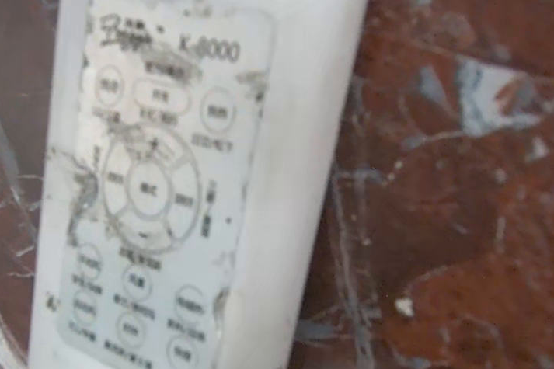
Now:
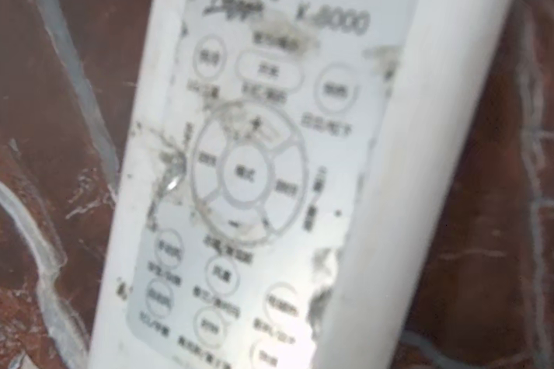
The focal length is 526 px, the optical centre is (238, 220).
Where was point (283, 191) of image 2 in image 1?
moved
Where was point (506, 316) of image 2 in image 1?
[322, 274]
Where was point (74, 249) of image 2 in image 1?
out of view
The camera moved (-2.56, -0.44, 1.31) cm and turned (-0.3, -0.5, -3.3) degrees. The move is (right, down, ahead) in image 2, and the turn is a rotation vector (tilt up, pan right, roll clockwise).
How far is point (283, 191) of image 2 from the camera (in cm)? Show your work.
Match in image 1: it moved, so can't triangulate
Depth ≈ 7.5 cm
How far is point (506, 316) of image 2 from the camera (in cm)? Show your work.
Match in image 1: (322, 274)
Lens distortion: small, but non-square pixels can throw off triangulation
Depth ≈ 8.0 cm
